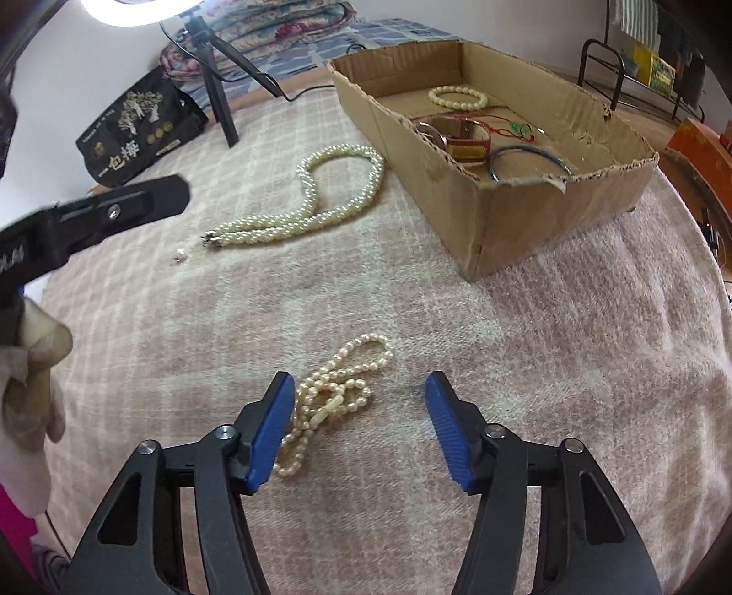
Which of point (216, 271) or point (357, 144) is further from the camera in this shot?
point (357, 144)

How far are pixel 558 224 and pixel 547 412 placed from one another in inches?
3.44

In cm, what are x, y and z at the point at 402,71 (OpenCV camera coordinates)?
(4.6, -25.4, 22.7)

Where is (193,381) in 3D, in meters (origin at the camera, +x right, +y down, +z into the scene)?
(-0.099, 0.045, 0.141)

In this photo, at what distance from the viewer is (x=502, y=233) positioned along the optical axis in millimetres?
105

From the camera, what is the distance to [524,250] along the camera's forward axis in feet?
0.406

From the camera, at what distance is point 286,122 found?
0.265 m

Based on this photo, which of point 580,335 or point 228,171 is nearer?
point 580,335

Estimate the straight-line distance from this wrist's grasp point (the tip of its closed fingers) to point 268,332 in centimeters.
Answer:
5.7

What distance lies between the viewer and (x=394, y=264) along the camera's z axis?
150 mm

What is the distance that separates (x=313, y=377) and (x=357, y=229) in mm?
89

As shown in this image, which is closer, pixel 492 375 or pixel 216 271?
pixel 492 375

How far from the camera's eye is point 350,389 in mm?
126

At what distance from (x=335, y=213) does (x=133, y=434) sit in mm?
206

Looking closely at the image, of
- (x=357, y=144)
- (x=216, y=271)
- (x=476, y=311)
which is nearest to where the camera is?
(x=476, y=311)

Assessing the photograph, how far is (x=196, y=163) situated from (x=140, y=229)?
107 mm

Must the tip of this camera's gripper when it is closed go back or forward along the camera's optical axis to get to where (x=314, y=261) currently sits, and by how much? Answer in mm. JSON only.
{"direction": "forward", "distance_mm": 32}

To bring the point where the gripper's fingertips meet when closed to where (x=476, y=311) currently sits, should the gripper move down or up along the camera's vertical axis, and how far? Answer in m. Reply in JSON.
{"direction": "up", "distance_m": 0.033}

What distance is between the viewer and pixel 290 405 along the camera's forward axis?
4.12 inches

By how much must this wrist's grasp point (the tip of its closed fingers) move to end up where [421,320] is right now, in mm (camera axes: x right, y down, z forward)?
(28, -29, 4)

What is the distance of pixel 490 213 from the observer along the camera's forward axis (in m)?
0.093

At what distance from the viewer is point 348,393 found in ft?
0.410

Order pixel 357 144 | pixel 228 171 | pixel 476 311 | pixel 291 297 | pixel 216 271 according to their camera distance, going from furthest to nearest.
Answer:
pixel 228 171, pixel 357 144, pixel 216 271, pixel 291 297, pixel 476 311

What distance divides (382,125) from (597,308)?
0.161 m

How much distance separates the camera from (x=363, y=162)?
19.7cm

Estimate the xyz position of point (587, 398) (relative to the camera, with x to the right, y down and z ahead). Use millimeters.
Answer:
(109, 45, 97)

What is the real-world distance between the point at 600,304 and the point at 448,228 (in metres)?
0.099
